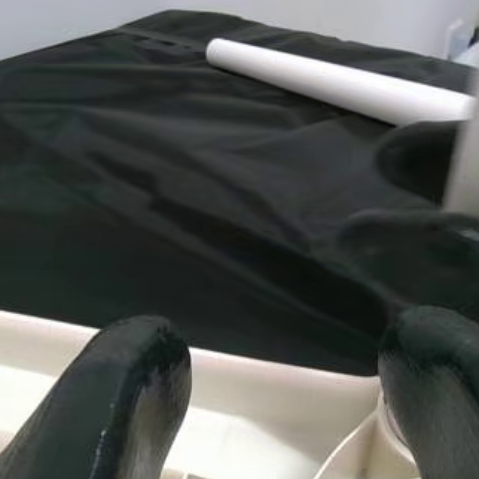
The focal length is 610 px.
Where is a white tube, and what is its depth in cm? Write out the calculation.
Pixel: (399, 101)
Endpoints: (333, 105), (342, 66)
Span in pixels = sqrt((342 - 333)^2 + (105 - 66)^2) = 40 px
True span ≈ 3.7 cm
Depth = focal length * true span / span in pixels = 610 * 3.7 / 40 = 56.4 cm
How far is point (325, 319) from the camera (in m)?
0.309
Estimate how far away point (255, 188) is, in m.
0.428
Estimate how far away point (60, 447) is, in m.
0.063
